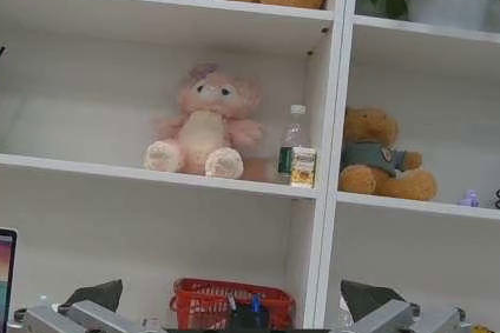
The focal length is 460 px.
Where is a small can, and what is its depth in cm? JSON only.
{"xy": [303, 157], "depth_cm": 90.6}
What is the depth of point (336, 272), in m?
1.100
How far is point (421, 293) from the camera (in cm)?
110.1
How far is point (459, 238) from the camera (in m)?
1.108
